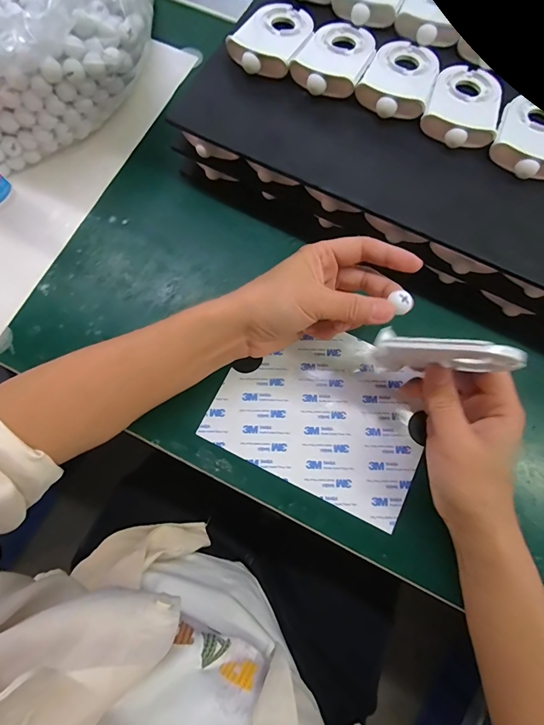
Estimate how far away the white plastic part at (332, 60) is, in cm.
31.6
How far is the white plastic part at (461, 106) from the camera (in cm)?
30.4
